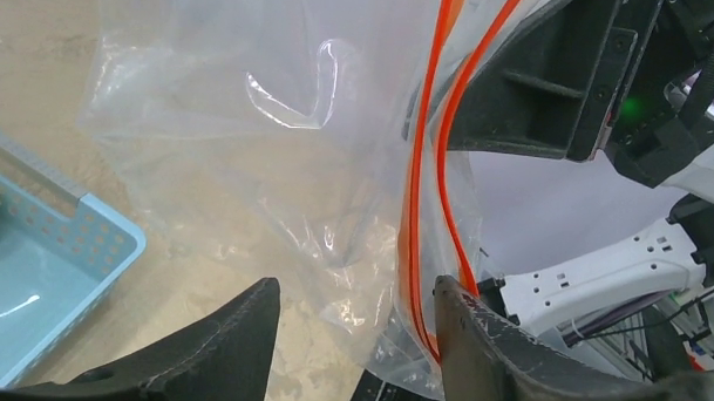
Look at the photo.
I'd like the distance from the camera to the light-blue basket @ (61, 263).

In camera coordinates, the light-blue basket @ (61, 263) has a depth of 40.1 centimeters.

Align with the light-blue basket @ (61, 263): left or right?

Aligning the TCP with the light-blue basket @ (61, 263) requires a shift to the left.

